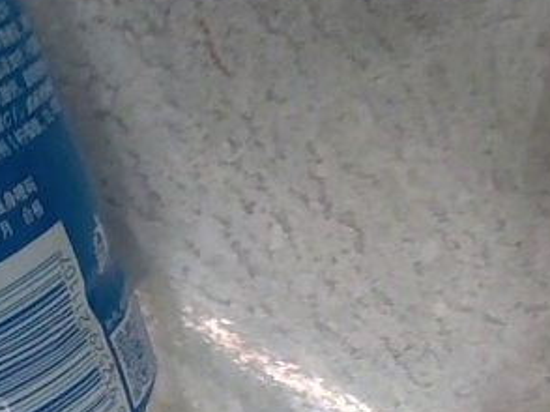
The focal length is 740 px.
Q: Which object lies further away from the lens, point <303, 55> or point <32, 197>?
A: point <303, 55>
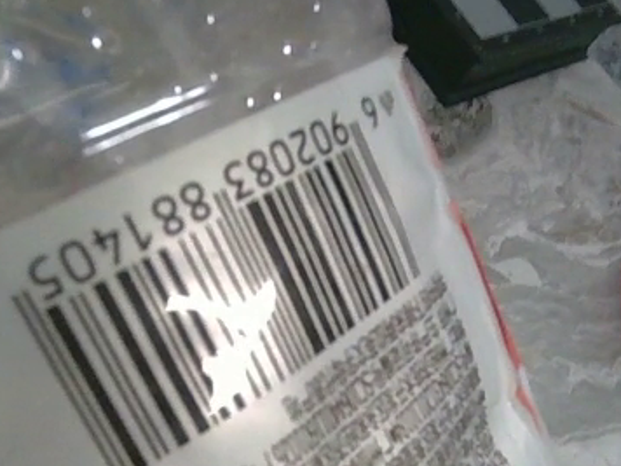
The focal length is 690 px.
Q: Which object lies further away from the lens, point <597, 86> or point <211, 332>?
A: point <597, 86>
